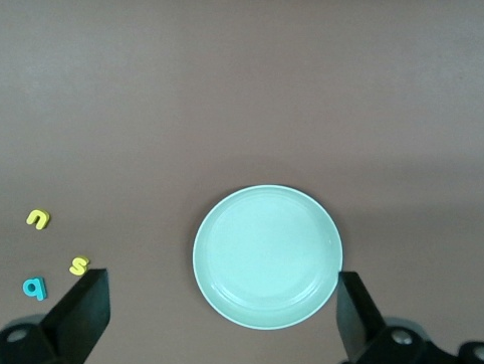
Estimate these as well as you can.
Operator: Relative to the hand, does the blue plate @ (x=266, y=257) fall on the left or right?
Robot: right
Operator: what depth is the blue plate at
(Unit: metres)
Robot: 0.535
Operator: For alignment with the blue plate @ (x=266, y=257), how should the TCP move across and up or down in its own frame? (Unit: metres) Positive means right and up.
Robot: [0.034, -0.147]
